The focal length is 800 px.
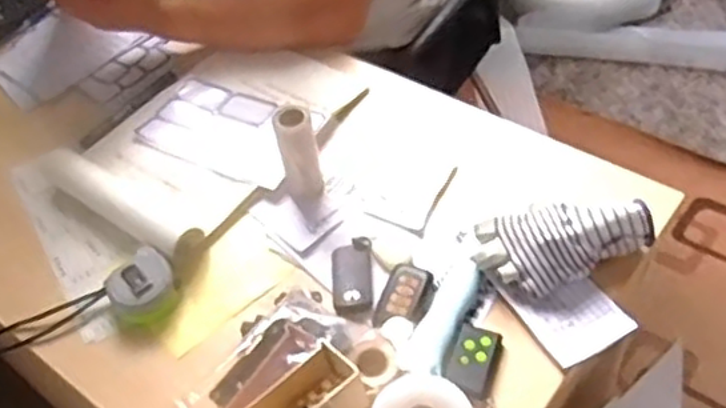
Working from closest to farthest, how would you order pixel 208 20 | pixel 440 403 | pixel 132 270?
pixel 440 403
pixel 132 270
pixel 208 20

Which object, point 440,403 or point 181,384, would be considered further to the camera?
point 181,384

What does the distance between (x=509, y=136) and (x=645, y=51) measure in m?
1.260

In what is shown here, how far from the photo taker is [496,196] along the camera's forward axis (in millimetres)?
802

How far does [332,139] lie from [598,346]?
352mm

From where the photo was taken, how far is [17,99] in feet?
3.197

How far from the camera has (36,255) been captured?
0.847 m

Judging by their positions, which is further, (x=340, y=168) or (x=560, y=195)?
(x=340, y=168)

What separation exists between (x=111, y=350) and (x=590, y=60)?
154.3cm

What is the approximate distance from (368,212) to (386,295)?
0.356ft

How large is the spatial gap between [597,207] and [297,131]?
0.282 metres

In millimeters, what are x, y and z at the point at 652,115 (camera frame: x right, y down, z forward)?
(654, -202, 1865)

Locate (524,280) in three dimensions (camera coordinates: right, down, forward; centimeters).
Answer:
(14.1, 6.7, 72.0)

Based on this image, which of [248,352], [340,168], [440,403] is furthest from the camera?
[340,168]

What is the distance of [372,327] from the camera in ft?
2.367

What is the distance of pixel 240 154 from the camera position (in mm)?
876

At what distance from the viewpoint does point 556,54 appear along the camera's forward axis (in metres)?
1.992

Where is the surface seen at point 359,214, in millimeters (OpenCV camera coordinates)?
(-5, 10, 809)

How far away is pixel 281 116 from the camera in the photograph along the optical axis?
0.767 metres

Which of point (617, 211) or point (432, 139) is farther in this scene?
point (432, 139)

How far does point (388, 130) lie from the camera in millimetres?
893

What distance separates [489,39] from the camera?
4.988ft

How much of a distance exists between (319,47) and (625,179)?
1.297 ft
